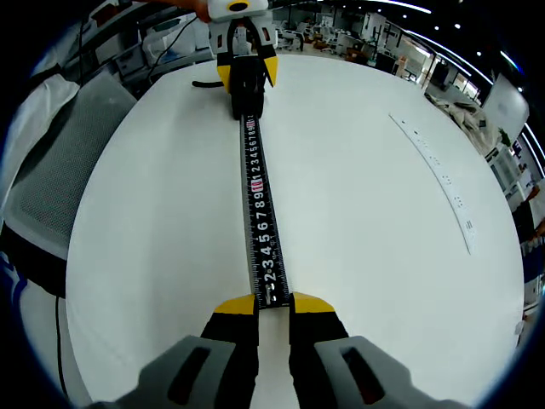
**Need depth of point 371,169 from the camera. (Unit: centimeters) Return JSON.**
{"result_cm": 19.5}

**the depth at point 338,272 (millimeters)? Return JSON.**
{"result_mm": 139}

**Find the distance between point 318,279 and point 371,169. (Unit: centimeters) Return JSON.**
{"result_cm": 14.6}

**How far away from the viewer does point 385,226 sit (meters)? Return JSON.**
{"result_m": 0.160}

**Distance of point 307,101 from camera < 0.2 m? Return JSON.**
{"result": false}

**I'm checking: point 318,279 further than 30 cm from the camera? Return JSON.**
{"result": false}

